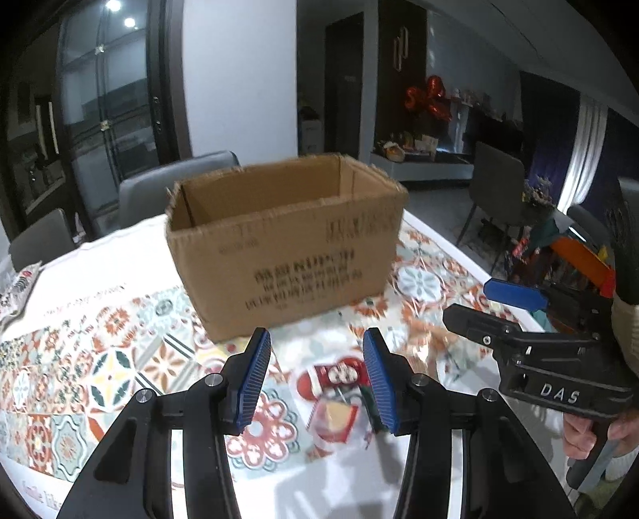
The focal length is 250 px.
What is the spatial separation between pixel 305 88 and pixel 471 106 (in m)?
2.422

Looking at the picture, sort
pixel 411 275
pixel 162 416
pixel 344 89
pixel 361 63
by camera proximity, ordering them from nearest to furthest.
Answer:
pixel 162 416
pixel 411 275
pixel 361 63
pixel 344 89

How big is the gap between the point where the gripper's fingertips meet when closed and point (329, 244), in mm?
119

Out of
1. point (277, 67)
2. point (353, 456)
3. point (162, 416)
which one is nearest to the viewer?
point (162, 416)

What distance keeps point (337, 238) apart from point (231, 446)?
0.745 feet

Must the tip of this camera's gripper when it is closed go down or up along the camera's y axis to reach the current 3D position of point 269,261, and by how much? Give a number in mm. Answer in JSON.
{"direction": "up", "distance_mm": 44}

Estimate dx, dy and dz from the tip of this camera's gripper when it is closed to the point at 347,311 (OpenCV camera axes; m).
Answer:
(0.039, 0.016, 0.180)

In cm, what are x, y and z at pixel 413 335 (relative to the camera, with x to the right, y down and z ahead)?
(10.4, 6.8, 24.1)

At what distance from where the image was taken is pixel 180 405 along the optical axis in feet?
0.222

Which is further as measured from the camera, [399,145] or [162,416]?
[399,145]

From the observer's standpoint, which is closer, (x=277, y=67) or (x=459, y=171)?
(x=277, y=67)

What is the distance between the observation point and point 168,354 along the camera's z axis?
0.251 m

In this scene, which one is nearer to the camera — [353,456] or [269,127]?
[353,456]

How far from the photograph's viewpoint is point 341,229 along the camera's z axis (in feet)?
0.744

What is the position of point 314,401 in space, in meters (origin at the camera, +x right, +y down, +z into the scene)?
(-0.003, 0.130, 0.221)

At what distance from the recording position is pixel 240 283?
0.221 meters

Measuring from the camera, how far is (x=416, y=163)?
2154 millimetres

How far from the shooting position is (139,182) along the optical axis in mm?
511

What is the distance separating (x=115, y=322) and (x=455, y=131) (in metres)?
3.621

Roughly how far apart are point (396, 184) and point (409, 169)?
7.531 feet

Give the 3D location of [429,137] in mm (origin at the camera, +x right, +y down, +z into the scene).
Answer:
(1225, -1460, 2173)

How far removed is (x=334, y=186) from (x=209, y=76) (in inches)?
44.58

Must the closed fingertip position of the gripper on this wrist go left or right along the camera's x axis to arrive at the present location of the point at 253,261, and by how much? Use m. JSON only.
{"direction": "left", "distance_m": 0.055}

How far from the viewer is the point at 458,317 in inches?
5.13

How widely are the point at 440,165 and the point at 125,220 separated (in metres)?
2.793

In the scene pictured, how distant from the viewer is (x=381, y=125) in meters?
2.175

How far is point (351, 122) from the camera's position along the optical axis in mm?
2564
